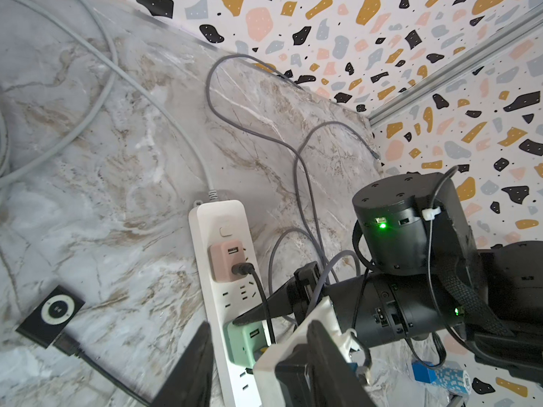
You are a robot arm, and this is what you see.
Prompt: If the gripper must move toward the power strip, should it shift left or right in this view?
Response: Left

Prompt: If the picture were flipped upside down, would the power strip be above the green charger?
Response: No

Prompt: To drag a selection box from the center of the green charger to the center of the power strip in top-origin pixel coordinates, would the y displacement be negative or positive?
Response: Negative

